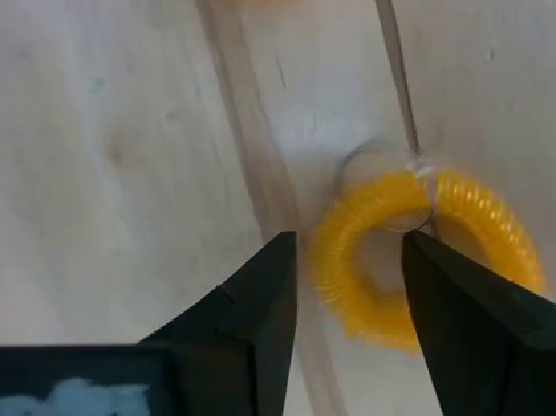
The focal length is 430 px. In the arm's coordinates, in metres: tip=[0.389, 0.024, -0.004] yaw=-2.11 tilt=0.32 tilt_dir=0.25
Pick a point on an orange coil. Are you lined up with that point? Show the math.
Orange coil: at (370, 310)
Spot straight below the gripper: (359, 252)
Error right in the picture ≈ 0.003 m
Error up in the picture ≈ -0.015 m
Picture right, in the arm's axes = (cos(yaw), sin(yaw)) = (cos(-2.11), sin(-2.11)) = (-0.513, -0.858)
Picture up, in the arm's axes = (-sin(yaw), cos(yaw)) = (0.858, -0.513)
Move = error right × picture right + error up × picture up = 0.003 × (-0.513, -0.858) + (-0.015) × (0.858, -0.513) = (-0.014, 0.005) m
New position = tip + move = (0.389, 0.024) + (-0.014, 0.005) = (0.375, 0.029) m
Length of the move = √((-0.014)² + 0.005²) = 0.015 m
Lined up (within 0.02 m)? 0.015 < 0.02, so yes
